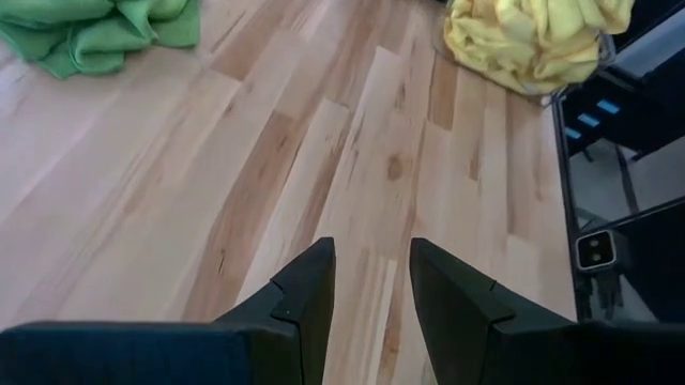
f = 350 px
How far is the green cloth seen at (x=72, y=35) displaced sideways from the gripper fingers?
27.3cm to the left

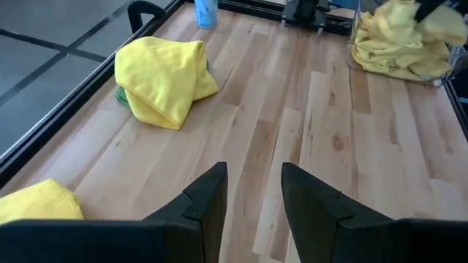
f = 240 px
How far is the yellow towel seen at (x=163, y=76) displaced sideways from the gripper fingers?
13.7cm to the left

